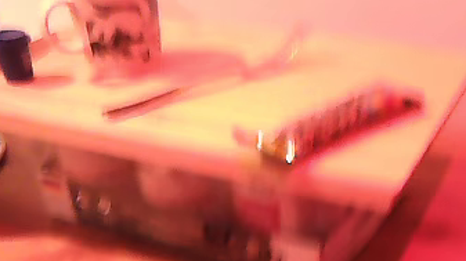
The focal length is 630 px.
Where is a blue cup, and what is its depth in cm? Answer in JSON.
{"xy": [8, 44], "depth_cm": 56.2}
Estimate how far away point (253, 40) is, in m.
0.65
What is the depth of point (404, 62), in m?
0.58
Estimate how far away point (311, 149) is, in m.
0.44
